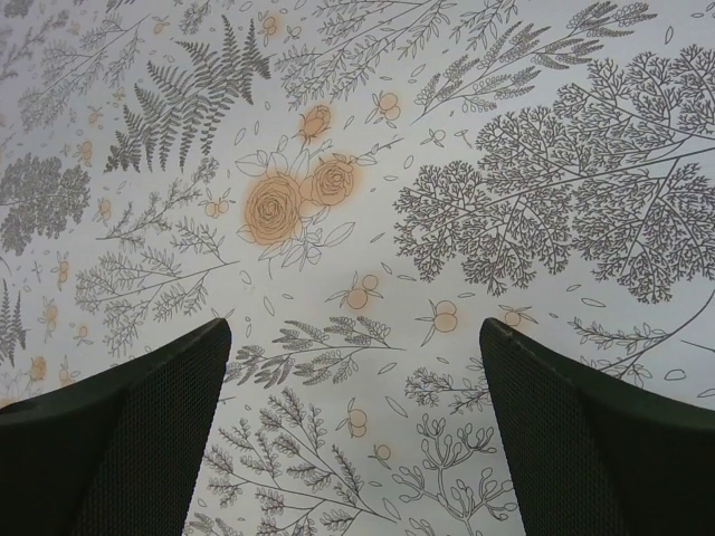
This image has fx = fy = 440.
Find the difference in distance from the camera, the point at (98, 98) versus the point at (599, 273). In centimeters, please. 16.3
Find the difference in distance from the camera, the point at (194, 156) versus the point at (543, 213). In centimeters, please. 9.6
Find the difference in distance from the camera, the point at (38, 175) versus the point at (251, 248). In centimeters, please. 10.6
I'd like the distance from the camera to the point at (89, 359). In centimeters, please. 30.8
